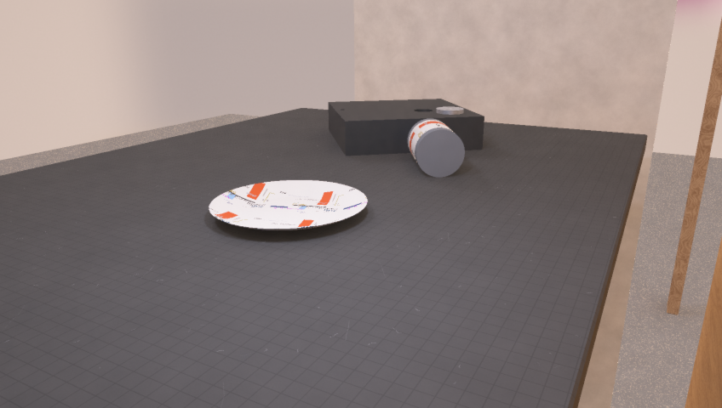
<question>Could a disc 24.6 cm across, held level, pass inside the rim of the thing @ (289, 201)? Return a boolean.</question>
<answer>False</answer>
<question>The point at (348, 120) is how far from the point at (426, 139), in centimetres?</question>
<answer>16.4 cm</answer>
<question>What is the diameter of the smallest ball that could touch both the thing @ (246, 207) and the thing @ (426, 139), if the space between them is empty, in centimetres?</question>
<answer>12.0 cm</answer>
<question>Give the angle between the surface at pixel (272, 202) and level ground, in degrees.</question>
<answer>1°</answer>
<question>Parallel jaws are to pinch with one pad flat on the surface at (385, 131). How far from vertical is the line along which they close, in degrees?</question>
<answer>90°</answer>
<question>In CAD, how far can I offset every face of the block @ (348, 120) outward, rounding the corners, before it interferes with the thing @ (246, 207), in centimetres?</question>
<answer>18.8 cm</answer>
